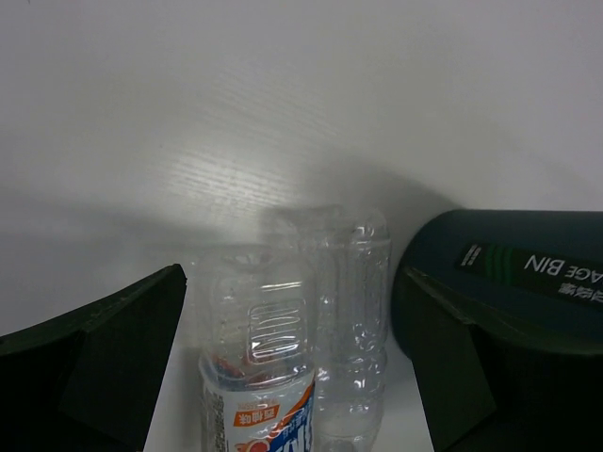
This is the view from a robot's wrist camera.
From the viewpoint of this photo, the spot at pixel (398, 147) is 302 mm away.
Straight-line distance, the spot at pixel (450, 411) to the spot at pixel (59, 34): 239 mm.
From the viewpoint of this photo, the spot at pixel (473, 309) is 95 mm away.
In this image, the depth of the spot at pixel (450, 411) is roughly 95 mm.
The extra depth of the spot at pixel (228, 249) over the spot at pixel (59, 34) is 56 mm.
